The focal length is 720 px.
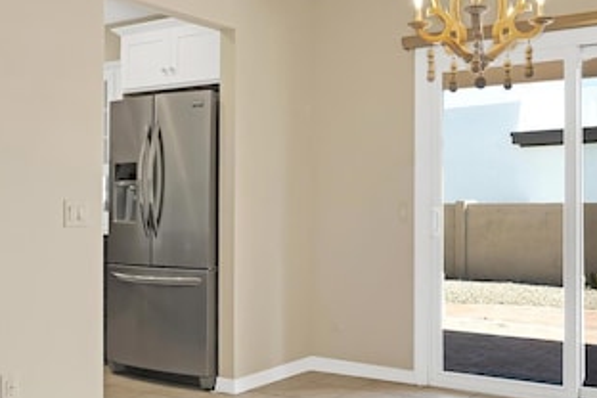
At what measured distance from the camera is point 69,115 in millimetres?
3633

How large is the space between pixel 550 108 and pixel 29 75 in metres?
2.70

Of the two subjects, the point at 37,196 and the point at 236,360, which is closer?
the point at 37,196

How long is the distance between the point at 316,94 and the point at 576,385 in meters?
2.57

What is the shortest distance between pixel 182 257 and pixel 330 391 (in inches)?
48.6

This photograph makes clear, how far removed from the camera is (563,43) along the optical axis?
3918mm

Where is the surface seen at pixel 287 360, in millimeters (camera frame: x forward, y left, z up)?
(4836, 56, -1074)

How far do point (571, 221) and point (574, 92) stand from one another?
729mm

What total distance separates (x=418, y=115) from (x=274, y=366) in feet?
6.11

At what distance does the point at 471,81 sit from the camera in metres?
4.34

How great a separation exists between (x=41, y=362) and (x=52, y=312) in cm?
23

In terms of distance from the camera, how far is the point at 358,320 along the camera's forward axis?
4.77 metres

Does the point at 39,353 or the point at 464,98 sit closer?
the point at 39,353

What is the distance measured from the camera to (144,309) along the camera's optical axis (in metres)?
4.86

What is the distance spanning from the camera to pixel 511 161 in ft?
13.7

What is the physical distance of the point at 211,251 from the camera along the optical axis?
4.54 metres

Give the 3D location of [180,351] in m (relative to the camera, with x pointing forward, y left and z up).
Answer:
(4.66, 0.71, -0.95)

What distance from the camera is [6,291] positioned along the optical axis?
3.38 m

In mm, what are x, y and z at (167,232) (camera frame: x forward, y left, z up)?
(4711, 797, -212)

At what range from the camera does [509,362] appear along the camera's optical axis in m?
4.55

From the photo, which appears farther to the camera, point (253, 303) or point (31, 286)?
point (253, 303)
